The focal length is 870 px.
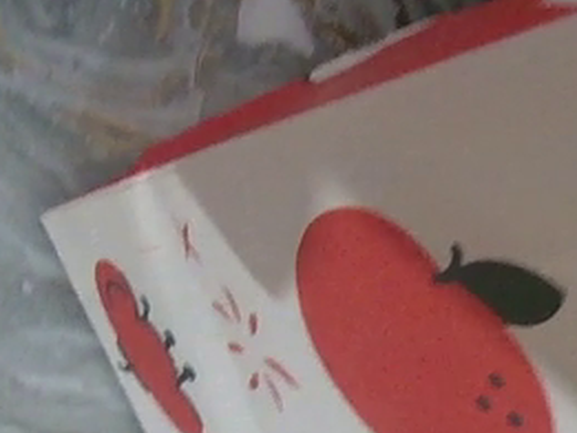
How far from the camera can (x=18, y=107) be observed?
0.191 meters

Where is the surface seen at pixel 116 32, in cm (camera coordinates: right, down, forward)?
(-3.8, -4.1, 20.3)

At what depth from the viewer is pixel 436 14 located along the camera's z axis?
0.820 ft

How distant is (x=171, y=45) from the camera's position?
210 millimetres

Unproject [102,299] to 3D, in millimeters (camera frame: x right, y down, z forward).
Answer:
(-37, 17, 180)

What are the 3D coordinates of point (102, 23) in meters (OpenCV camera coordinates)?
(-0.041, -0.043, 0.202)

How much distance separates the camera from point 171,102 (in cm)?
20.8

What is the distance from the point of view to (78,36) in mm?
199

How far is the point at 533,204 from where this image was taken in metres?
0.080

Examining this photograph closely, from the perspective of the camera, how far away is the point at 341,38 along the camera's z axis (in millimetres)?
234

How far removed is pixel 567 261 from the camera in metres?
0.079

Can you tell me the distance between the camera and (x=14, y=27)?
0.192 m
